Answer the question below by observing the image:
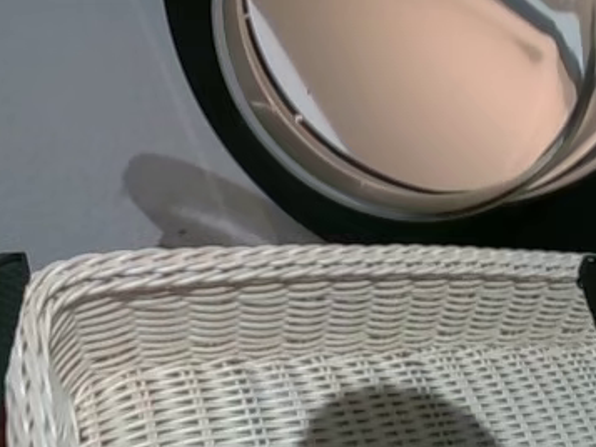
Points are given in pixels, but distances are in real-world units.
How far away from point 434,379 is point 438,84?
181 mm

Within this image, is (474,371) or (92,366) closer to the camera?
(92,366)

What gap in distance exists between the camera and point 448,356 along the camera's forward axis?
357 millimetres

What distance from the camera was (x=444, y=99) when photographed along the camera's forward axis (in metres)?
0.416

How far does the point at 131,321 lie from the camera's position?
26.1 cm

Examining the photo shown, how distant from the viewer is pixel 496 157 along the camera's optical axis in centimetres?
41.8

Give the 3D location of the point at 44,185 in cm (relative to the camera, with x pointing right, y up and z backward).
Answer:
(-32.6, 4.8, -81.0)

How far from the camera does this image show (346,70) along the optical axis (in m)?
0.440

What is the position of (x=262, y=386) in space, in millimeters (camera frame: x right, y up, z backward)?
(-17, -77, -308)

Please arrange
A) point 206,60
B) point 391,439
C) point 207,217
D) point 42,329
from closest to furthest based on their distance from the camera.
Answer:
point 42,329 → point 391,439 → point 206,60 → point 207,217

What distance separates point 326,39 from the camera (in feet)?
1.427

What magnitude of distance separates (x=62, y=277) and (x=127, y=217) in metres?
0.576

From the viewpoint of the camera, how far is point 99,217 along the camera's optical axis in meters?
0.795

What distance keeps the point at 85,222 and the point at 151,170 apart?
4.94 inches

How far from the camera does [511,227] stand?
46.6 cm

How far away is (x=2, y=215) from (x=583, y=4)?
66.3cm

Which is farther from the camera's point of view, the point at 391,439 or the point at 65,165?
the point at 65,165

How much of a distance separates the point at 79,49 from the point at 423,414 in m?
0.869

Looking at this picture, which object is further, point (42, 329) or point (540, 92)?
point (540, 92)

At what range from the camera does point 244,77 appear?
44.9cm

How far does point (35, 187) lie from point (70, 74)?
0.242 metres

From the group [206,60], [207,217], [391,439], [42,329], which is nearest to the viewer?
[42,329]

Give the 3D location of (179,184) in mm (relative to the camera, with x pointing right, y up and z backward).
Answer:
(-159, 51, -862)
